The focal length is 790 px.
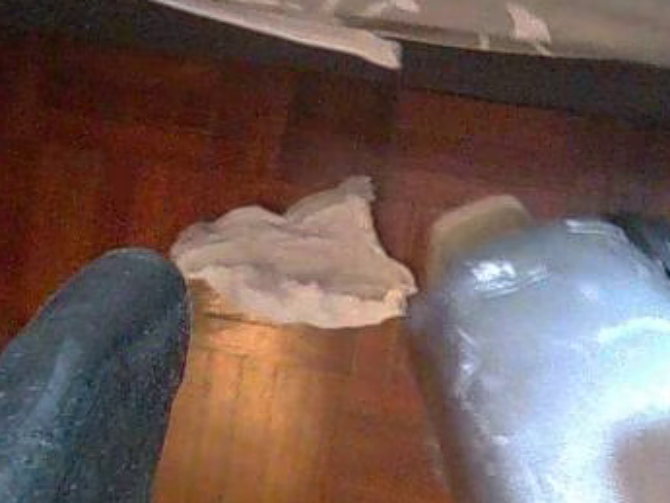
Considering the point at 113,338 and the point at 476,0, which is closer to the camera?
the point at 113,338

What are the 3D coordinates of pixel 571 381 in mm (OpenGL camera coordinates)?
(38, -21, -124)

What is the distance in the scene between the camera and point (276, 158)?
1.873 feet

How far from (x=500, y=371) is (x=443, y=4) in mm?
174

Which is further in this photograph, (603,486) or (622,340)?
(622,340)

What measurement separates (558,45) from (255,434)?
0.402m

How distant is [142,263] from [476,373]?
0.068 m

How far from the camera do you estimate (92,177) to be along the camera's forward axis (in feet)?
1.957

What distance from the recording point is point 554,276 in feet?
0.495

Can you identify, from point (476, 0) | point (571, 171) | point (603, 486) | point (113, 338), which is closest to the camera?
point (113, 338)

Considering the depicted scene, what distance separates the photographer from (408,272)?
55.2 centimetres

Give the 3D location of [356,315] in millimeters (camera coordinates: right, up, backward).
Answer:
(16, -45, -556)

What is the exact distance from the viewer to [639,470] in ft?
0.347

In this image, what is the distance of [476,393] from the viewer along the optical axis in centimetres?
13.3

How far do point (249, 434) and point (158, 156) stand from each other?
0.216 metres

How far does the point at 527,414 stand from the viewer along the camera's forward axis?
0.122 m

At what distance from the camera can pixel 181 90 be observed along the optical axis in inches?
22.85

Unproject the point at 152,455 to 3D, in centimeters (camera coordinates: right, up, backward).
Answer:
(-2.0, -2.3, -9.0)

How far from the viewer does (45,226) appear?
605 millimetres

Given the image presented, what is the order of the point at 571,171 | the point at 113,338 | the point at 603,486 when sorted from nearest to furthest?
the point at 113,338 < the point at 603,486 < the point at 571,171

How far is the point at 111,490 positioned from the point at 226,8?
26.6 centimetres

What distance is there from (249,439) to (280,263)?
0.139 meters
